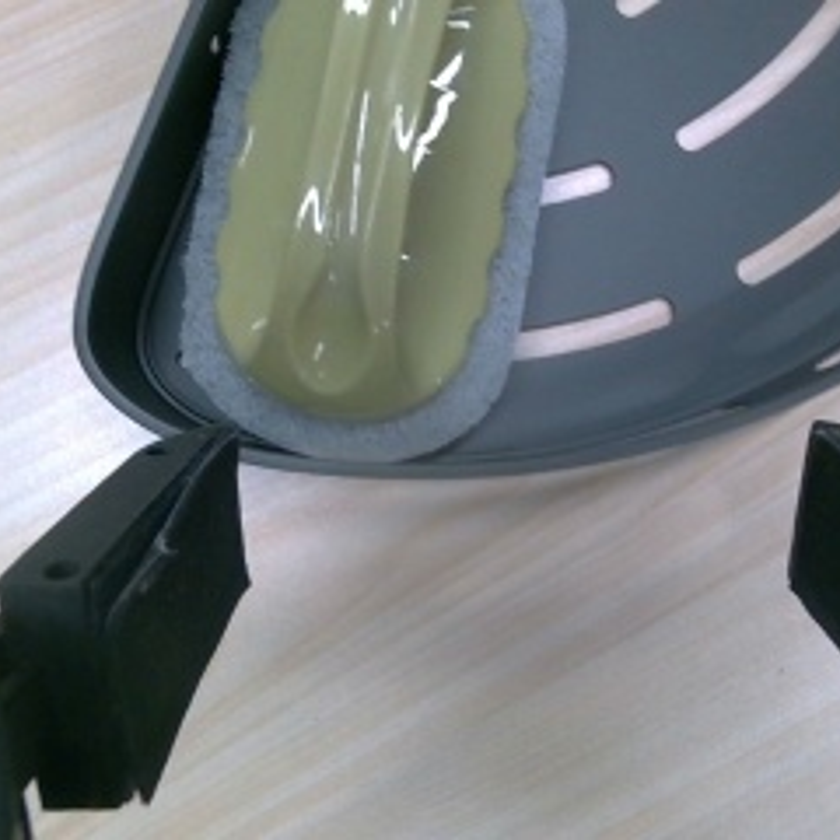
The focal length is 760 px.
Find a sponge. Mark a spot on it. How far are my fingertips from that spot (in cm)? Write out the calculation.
Where the fingertips would meet: at (509, 470), depth ~ 11.4 cm
Sponge: at (348, 330), depth ~ 16.2 cm
Ahead = object depth - fingertip depth = 16.2 - 11.4 = 4.8 cm
Right of the fingertips ~ -3.0 cm
Down from the fingertips ~ -2.7 cm
Distance = sqrt(ahead**2 + right**2 + down**2) = sqrt(4.8**2 + (-3.0)**2 + (-2.7)**2) = 6.3 cm
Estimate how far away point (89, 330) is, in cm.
16.0
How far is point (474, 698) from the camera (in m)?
0.20
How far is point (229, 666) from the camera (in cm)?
19.9
